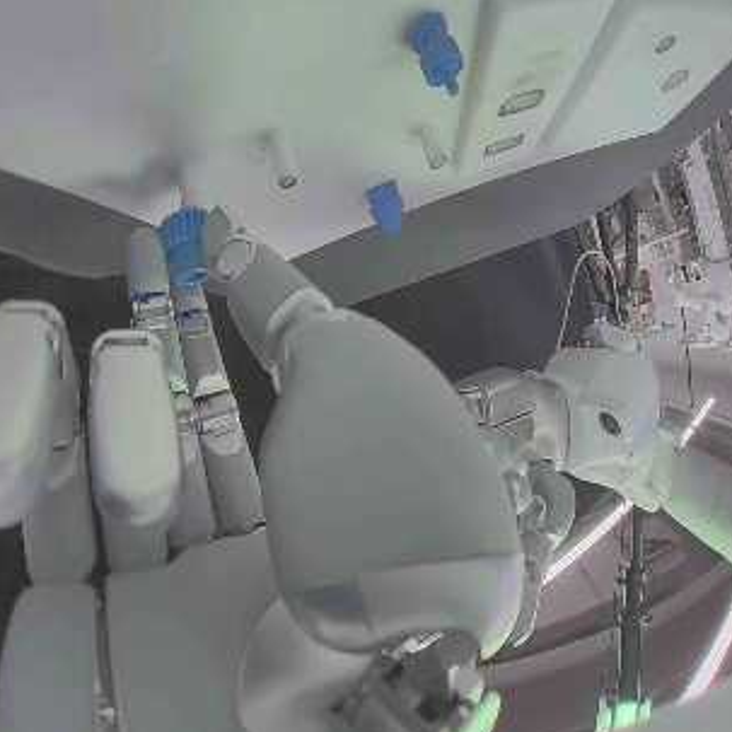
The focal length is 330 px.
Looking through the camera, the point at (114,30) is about 1.8 inches away.
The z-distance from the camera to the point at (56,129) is 2.3 inches.
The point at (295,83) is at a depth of 3.7 inches.
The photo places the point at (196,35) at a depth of 2.4 inches.
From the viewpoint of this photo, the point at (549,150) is 8.2 inches away.
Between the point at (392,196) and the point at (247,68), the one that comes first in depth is the point at (247,68).
